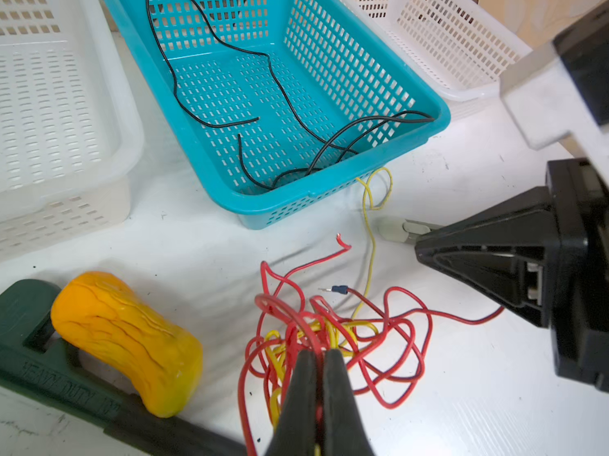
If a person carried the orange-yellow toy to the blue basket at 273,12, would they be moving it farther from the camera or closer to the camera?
farther
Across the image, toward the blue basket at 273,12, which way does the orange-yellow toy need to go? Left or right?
right
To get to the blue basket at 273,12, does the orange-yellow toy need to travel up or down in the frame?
up
